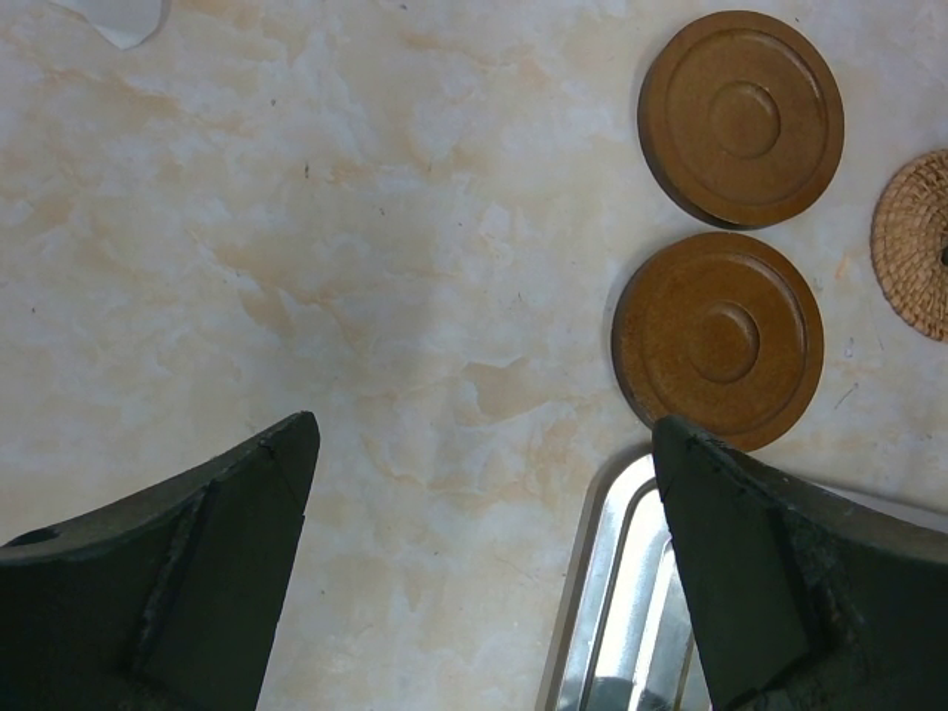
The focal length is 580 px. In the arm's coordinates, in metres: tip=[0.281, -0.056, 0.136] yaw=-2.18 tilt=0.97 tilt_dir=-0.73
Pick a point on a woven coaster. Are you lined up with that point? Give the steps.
Woven coaster: pixel (910, 225)
Spot straight below the gripper: (443, 420)
Offset right in the image ≈ 0.250 m
Offset up in the image ≈ 0.103 m
Image right, in the arm's axes = (cos(yaw), sin(yaw)) = (cos(-2.18), sin(-2.18)) = (-0.572, -0.820)
Image up, in the arm's axes = (-sin(yaw), cos(yaw)) = (0.820, -0.572)
Move = offset right * image right + offset up * image up = 0.250 * (-0.572, -0.820) + 0.103 * (0.820, -0.572) = (-0.059, -0.264) m
Goal = tip + move = (0.281, -0.056) + (-0.059, -0.264) = (0.222, -0.320) m
Distance to move = sqrt((-0.059)^2 + (-0.264)^2) = 0.271 m
Lined up (within 0.02 m)? 0.271 >= 0.02, so no
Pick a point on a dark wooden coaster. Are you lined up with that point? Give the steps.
Dark wooden coaster: pixel (716, 326)
Spot straight below the gripper: (443, 420)
Offset right in the image ≈ 0.134 m
Offset up in the image ≈ 0.046 m
Image right, in the arm's axes = (cos(yaw), sin(yaw)) = (cos(-2.18), sin(-2.18)) = (-0.572, -0.820)
Image up, in the arm's axes = (-sin(yaw), cos(yaw)) = (0.820, -0.572)
Move = offset right * image right + offset up * image up = 0.134 * (-0.572, -0.820) + 0.046 * (0.820, -0.572) = (-0.039, -0.136) m
Goal = tip + move = (0.281, -0.056) + (-0.039, -0.136) = (0.242, -0.192) m
Distance to move = sqrt((-0.039)^2 + (-0.136)^2) = 0.141 m
Lined up (within 0.02 m)? 0.141 >= 0.02, so no
